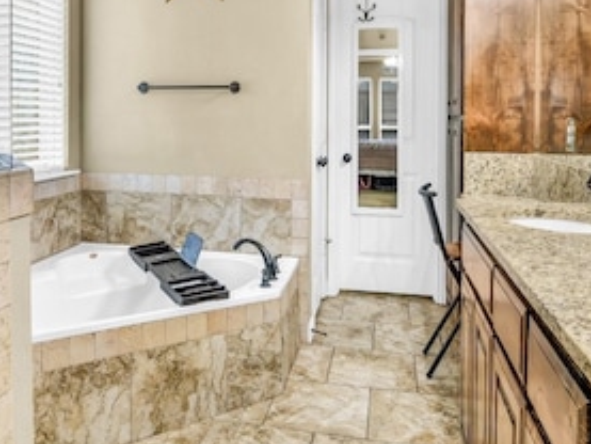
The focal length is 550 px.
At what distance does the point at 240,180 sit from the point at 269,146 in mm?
260

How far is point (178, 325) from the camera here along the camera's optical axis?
238cm

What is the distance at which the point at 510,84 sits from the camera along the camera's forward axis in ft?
9.30

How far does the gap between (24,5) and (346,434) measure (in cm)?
258

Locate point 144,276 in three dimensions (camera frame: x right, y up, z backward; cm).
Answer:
(-82, -26, -300)

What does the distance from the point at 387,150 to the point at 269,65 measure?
4.09ft

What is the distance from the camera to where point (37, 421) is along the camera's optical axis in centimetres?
216

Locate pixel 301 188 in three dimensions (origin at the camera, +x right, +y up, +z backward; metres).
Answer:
(0.02, 0.21, -3.06)

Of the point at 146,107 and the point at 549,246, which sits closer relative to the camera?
the point at 549,246

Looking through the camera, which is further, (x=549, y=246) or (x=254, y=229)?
(x=254, y=229)

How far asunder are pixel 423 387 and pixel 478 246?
1.11m

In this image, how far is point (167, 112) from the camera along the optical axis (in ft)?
10.2

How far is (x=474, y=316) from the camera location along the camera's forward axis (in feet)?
6.88

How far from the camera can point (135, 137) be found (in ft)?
10.4

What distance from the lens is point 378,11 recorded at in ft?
11.9

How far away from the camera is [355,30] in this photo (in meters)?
3.69

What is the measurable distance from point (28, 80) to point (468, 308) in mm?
2412

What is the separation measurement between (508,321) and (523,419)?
253mm

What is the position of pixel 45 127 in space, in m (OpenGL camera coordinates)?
(-1.42, 0.55, -2.97)

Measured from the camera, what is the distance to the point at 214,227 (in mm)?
3187
